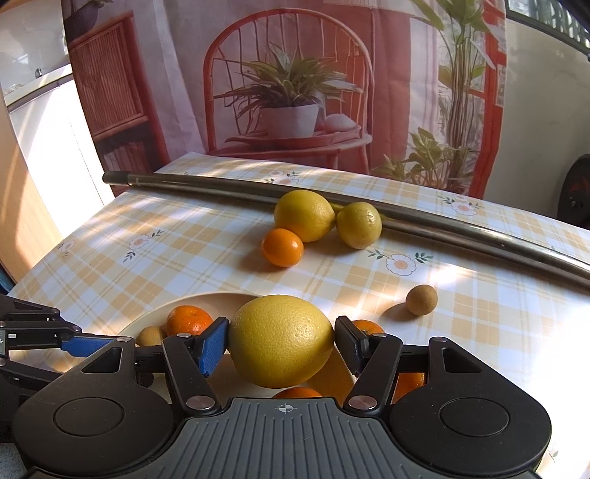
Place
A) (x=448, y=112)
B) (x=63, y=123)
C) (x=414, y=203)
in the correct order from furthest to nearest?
1. (x=63, y=123)
2. (x=448, y=112)
3. (x=414, y=203)

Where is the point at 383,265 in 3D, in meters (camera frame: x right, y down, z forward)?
(0.099, 0.008, 0.258)

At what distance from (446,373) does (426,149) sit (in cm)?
80.6

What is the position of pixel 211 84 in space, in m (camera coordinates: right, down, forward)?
(-0.164, -0.401, 0.531)

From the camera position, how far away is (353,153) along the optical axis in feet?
2.240

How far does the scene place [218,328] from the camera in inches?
4.84

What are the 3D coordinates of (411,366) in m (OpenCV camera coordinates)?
(0.045, 0.038, 0.083)

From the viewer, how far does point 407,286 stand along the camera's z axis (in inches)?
9.23

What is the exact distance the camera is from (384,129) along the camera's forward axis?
65.0 cm

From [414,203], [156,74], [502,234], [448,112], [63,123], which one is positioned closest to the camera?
[502,234]

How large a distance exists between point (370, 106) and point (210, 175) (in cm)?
44.6

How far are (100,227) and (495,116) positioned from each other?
1079 millimetres

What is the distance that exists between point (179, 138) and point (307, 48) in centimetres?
37.8

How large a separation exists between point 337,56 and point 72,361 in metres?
0.732

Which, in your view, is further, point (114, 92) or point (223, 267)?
point (114, 92)

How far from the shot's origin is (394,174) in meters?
0.744

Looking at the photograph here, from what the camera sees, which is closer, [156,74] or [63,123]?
[156,74]

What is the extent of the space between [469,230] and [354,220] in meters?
0.130

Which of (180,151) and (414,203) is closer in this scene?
(414,203)

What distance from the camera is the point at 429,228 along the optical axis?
0.263m

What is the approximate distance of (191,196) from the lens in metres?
0.416

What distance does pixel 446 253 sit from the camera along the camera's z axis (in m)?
0.258

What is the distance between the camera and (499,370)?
153 millimetres
